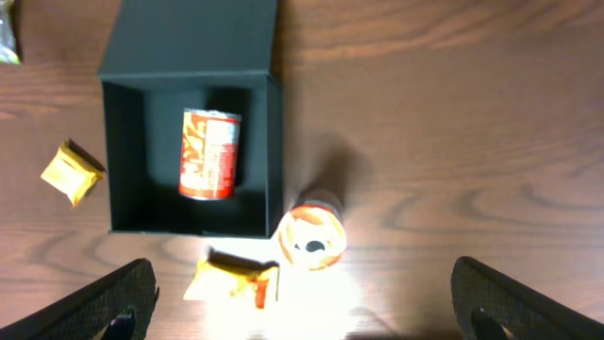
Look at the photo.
At its longest, the red can measures roughly 102mm.
To fit around the red can, the fingers should spread 62mm.
From the small yellow foil packet at pixel (70, 174) to the red can at pixel (210, 127) it is 240mm.
Comparing how far the small yellow foil packet at pixel (70, 174) and the red can are from the camera, the farther is the small yellow foil packet.
